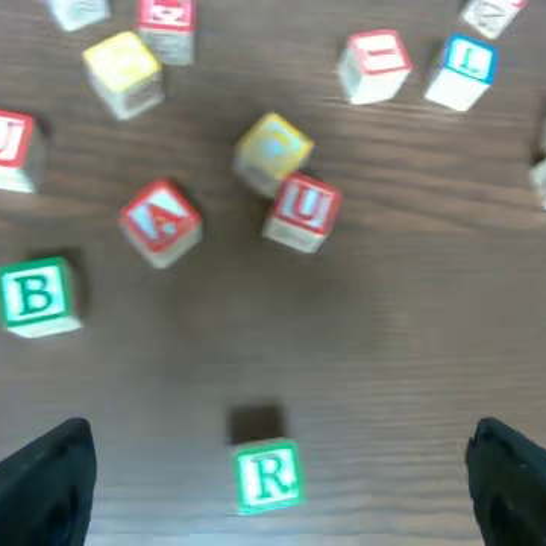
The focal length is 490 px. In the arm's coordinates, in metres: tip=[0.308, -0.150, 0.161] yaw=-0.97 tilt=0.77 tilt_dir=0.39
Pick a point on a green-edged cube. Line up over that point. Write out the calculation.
Green-edged cube: at (269, 475)
Going straight down, the gripper lands at: (210, 431)
Gap right in the picture ≈ 0.026 m
Gap up in the picture ≈ -0.019 m
Picture right, in the arm's axes = (cos(yaw), sin(yaw)) = (cos(-0.97), sin(-0.97)) = (0.565, -0.825)
Picture up, in the arm's axes = (-sin(yaw), cos(yaw)) = (0.825, 0.565)
Move = gap right × picture right + gap up × picture up = 0.026 × (0.565, -0.825) + (-0.019) × (0.825, 0.565) = (-0.001, -0.032) m
New position = tip + move = (0.308, -0.150) + (-0.001, -0.032) = (0.307, -0.182) m
Length of the move = √((-0.001)² + (-0.032)²) = 0.032 m
Lined up before the move (within 0.02 m)? 0.032 ≥ 0.02, so no
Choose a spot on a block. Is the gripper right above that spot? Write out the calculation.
Block: at (373, 69)
Going straight down, the gripper lands at: (210, 431)
Gap right in the picture ≈ 0.085 m
Gap up in the picture ≈ 0.209 m
Picture right, in the arm's axes = (cos(yaw), sin(yaw)) = (cos(-0.97), sin(-0.97)) = (0.565, -0.825)
Picture up, in the arm's axes = (-sin(yaw), cos(yaw)) = (0.825, 0.565)
Move = gap right × picture right + gap up × picture up = 0.085 × (0.565, -0.825) + 0.209 × (0.825, 0.565) = (0.220, 0.048) m
New position = tip + move = (0.308, -0.150) + (0.220, 0.048) = (0.528, -0.102) m
Length of the move = √(0.220² + 0.048²) = 0.225 m
Lined up (within 0.02 m)? 0.225 ≥ 0.02, so no
